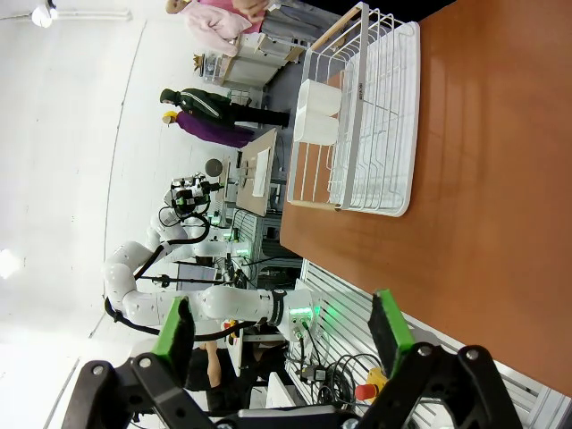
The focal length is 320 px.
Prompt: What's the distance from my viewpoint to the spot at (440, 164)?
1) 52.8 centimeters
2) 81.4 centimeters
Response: 1

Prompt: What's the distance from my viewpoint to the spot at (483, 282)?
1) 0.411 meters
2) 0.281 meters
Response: 1

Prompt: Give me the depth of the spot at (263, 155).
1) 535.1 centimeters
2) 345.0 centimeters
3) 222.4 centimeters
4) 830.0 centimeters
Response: 3

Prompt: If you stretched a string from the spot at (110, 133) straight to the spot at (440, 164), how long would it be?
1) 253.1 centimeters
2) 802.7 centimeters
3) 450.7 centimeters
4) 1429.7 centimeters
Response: 3

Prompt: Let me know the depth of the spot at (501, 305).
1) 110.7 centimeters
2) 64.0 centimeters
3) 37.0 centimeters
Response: 3

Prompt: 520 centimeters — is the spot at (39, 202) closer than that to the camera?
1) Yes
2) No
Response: 1

